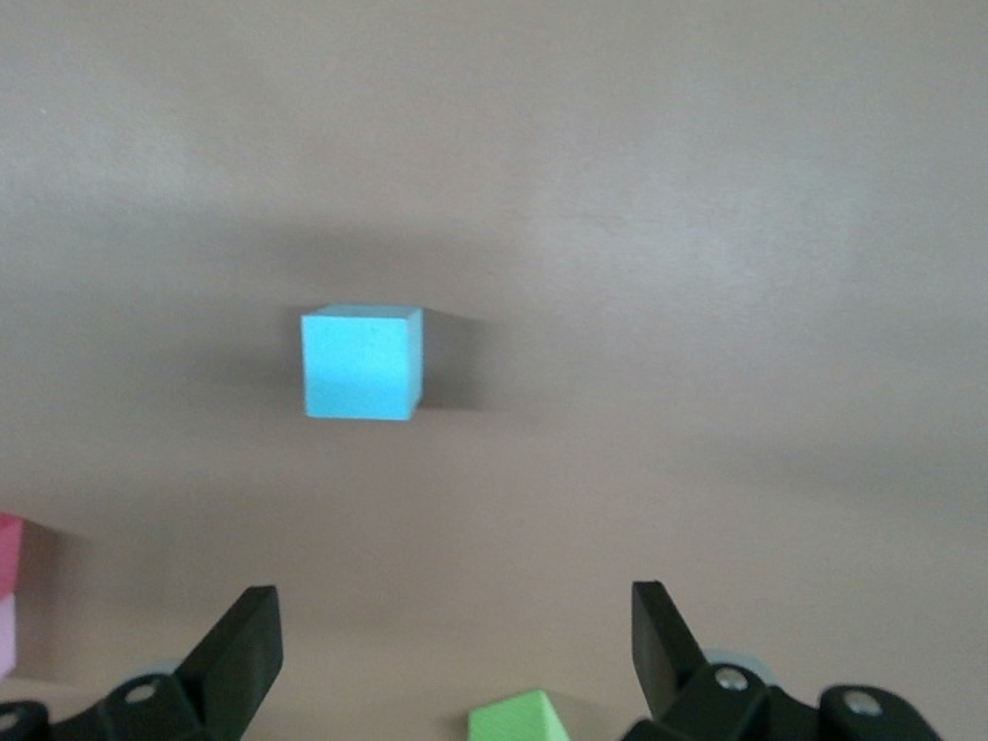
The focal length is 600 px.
Operator: Which direction would be a mistaken instruction for sliding from the pink block at column 11, row 525 over to the light blue block at column 362, row 348 in this image, left or right?
Robot: Left
Operator: If you counted objects on each side of the photo's vertical midline, which side's count, right or left, would leave out the pink block at column 11, row 525?
Robot: Right
